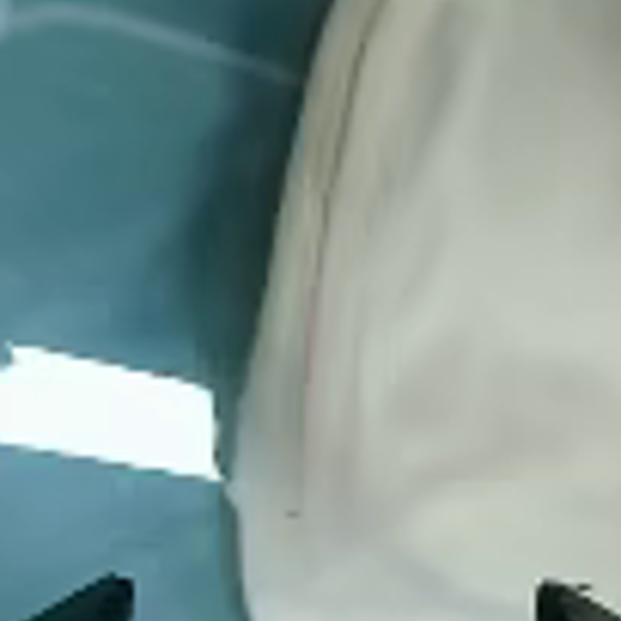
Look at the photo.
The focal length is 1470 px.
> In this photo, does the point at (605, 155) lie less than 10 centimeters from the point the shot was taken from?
no
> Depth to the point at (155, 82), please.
16.1 centimeters
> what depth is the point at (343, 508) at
21.8 centimeters
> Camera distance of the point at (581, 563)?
25.5 centimeters
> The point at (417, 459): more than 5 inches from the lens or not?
yes
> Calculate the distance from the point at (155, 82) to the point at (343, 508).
8.1 centimeters
